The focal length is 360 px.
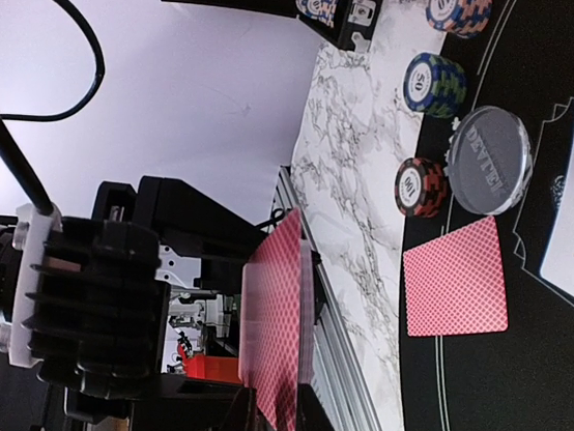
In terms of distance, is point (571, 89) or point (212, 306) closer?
point (571, 89)

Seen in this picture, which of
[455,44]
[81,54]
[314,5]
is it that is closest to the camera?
[455,44]

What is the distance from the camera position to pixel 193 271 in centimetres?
42.1

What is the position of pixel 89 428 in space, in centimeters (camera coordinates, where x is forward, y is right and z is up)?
(390.8, -277.2, -303.0)

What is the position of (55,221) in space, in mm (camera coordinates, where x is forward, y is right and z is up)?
(72, -55, -1)

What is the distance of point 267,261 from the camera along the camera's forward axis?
5.50 inches

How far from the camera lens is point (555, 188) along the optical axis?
135 mm

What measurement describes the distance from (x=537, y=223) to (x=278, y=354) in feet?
0.446

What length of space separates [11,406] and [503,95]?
14.239 ft

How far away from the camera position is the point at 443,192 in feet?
0.712

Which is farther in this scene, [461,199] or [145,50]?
[145,50]

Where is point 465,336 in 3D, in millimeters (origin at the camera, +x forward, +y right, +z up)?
(187, 107, -71)

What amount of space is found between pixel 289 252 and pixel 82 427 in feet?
17.563

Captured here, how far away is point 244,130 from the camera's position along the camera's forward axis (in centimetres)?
61.7

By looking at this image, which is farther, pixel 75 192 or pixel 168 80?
pixel 75 192

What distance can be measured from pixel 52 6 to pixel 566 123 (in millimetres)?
653

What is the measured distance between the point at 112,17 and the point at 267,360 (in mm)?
561

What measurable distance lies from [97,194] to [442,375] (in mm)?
221

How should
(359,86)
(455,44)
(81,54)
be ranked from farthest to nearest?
(81,54) > (359,86) > (455,44)

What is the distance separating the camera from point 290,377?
0.343 feet

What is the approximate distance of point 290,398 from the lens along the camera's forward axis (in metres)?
0.099

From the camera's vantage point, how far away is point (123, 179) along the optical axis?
645 millimetres

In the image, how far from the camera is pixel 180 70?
1.752ft
